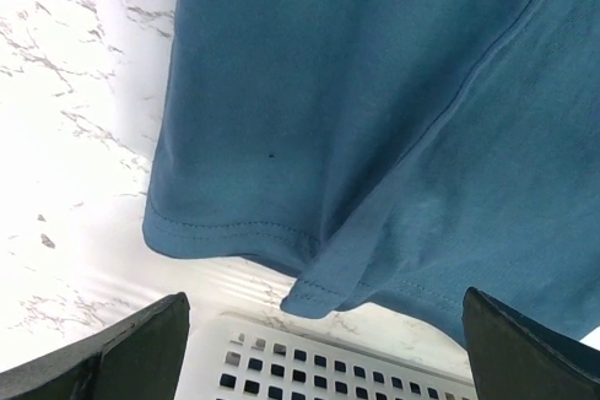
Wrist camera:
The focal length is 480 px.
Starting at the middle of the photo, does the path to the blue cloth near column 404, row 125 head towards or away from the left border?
away from
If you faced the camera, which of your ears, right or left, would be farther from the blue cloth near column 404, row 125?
right
